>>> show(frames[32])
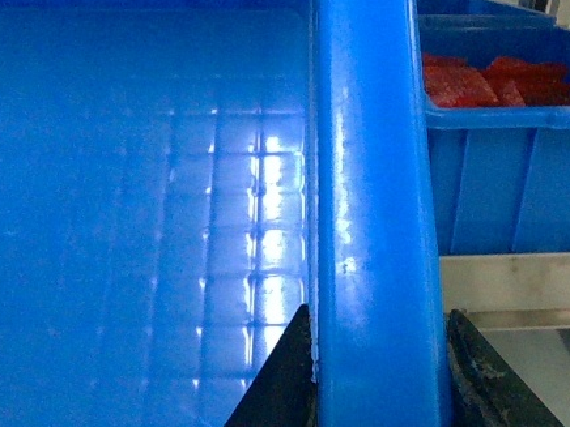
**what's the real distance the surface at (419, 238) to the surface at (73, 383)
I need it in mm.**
That's roughly 189mm.

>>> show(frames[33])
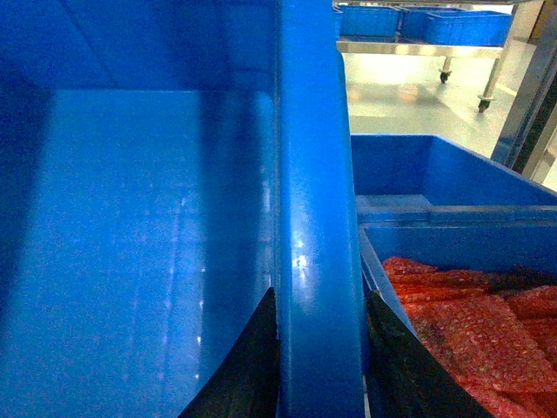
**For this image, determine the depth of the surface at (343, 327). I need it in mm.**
The surface at (343, 327) sits about 74mm away.

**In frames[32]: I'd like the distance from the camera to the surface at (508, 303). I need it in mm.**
562mm or so.

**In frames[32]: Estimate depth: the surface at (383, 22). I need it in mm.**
Somewhere near 89mm.

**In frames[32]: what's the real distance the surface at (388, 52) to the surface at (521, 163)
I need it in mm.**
Around 453mm.

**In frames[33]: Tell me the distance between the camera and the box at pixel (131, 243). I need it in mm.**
That's 235mm.

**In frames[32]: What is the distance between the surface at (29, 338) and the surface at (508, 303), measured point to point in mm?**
Best guess: 488mm.

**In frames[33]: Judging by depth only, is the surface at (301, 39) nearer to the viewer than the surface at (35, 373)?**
yes

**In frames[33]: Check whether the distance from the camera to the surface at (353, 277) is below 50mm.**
no

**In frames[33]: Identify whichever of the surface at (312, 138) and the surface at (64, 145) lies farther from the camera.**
The surface at (64, 145) is further.

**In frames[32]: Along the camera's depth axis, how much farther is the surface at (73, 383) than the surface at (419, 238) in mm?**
143mm more distance.

